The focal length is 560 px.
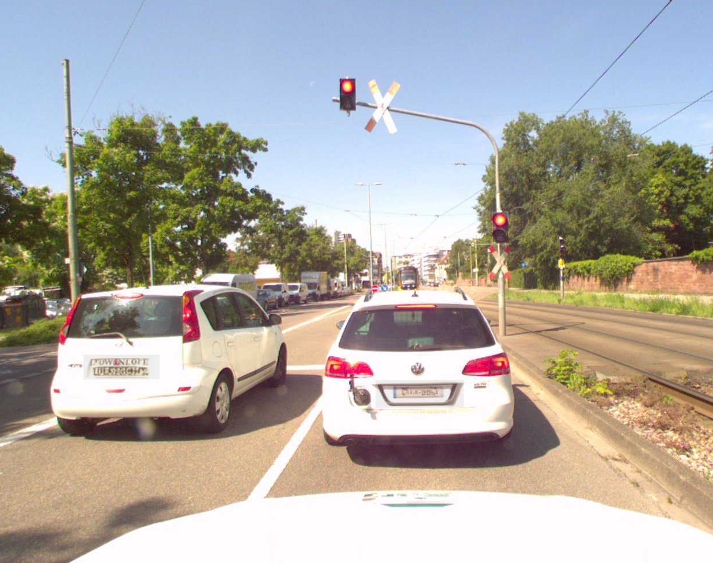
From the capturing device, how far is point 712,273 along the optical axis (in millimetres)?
25443

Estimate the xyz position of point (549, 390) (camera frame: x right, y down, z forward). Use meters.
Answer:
(2.57, 1.41, 7.14)

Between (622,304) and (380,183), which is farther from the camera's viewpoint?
(380,183)

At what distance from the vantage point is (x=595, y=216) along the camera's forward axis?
159 feet

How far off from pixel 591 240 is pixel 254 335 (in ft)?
159

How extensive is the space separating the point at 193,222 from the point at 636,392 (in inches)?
1395

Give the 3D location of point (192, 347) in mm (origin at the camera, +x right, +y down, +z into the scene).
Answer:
(-1582, 643, 5661)

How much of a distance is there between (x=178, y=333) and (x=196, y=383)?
1.70 ft

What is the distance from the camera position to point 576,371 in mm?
7907

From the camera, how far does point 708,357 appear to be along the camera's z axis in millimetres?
8537

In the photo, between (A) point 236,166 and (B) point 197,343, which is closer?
(B) point 197,343

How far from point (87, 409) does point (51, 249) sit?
213 ft

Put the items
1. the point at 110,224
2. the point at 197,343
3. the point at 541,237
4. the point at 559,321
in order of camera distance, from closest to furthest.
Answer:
the point at 197,343
the point at 559,321
the point at 110,224
the point at 541,237

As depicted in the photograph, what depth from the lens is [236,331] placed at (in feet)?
21.7

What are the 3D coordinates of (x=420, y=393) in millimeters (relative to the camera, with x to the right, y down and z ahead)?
(559, 924, 4653)

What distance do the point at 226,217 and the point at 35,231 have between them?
9.93m

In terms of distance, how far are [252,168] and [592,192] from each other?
3095 cm

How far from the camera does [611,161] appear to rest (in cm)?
5556

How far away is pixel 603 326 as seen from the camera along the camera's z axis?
14667mm

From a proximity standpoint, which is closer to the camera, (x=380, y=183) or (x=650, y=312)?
(x=650, y=312)

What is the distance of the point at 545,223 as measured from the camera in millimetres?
52350

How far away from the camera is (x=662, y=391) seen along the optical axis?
700cm

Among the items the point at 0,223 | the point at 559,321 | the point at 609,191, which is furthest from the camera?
the point at 609,191
